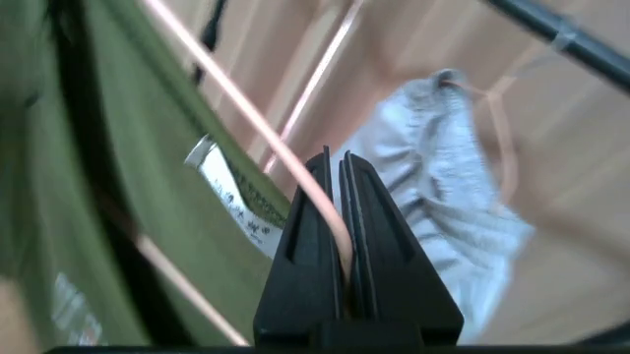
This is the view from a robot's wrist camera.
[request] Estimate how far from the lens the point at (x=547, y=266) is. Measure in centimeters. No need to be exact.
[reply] It's 53 centimeters away.
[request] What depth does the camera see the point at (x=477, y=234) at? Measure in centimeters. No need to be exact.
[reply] Roughly 28 centimeters from the viewpoint.
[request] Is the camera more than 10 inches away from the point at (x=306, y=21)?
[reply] Yes
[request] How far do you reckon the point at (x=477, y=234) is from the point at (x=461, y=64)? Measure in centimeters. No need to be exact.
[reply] 33 centimeters
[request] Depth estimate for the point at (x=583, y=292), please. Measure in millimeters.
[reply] 517 millimeters, roughly.
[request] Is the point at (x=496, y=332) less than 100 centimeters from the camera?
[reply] Yes
